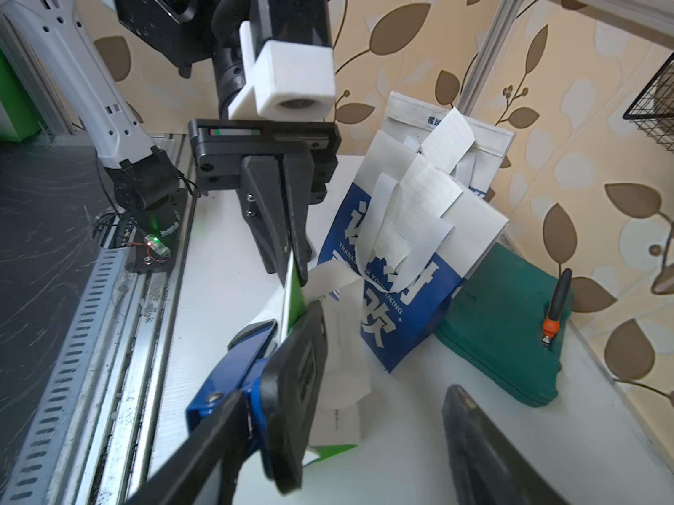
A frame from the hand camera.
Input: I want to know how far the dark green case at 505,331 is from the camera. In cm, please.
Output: 45.5cm
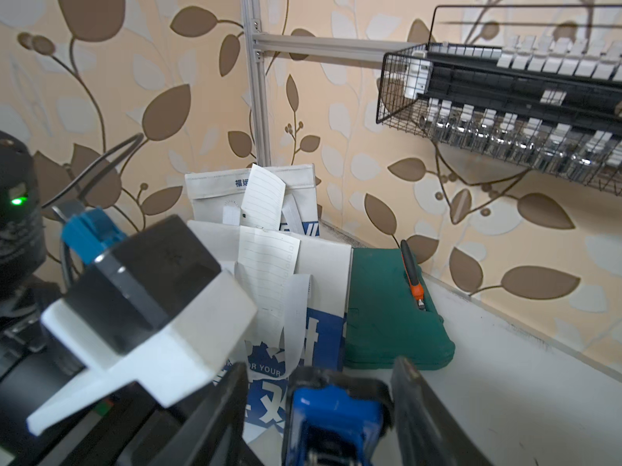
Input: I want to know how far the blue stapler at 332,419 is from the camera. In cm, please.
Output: 10.2cm
